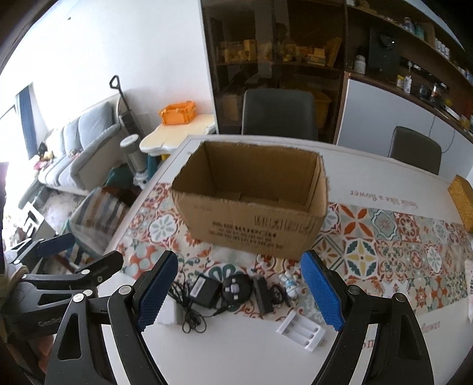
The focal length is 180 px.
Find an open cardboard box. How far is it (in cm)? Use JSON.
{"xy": [254, 204], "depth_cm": 23.3}
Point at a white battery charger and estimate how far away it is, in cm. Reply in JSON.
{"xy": [301, 330], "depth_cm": 23.7}
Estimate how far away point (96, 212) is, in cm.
42.4
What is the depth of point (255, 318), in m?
0.267
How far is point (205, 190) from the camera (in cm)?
40.3
